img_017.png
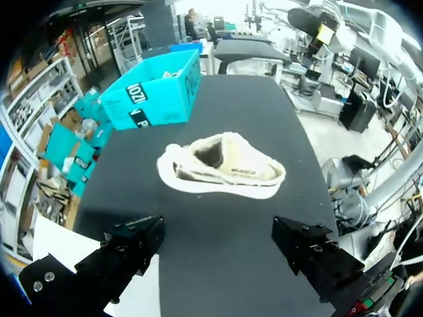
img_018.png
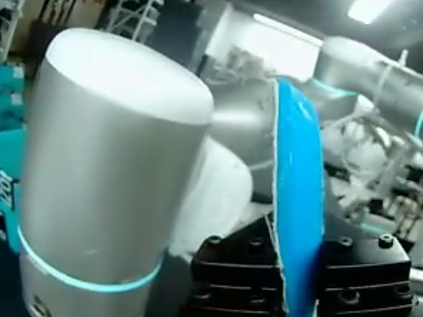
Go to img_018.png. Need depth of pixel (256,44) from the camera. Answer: Roughly 4.646m from the viewpoint.
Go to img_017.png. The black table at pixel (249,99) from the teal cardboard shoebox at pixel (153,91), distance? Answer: They're about 0.345m apart.
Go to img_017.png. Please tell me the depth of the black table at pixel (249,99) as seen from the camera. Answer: That's 0.526m.
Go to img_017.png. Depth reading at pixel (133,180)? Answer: Close to 0.342m.
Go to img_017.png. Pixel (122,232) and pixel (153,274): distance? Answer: My estimate is 0.229m.
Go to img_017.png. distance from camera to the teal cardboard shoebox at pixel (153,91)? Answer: I'd say 0.363m.
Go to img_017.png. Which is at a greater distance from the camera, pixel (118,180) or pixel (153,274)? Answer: The farther one is pixel (118,180).
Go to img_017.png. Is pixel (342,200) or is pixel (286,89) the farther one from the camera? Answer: Pixel (286,89), it's more distant.
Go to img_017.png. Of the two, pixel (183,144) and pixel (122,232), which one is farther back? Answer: Pixel (183,144) is the more distant one.
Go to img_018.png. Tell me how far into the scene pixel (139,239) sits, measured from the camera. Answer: Approximately 0.130m.
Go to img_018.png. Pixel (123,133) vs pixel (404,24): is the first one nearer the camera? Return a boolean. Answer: true
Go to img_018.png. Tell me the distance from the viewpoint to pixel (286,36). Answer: Around 4.512m.
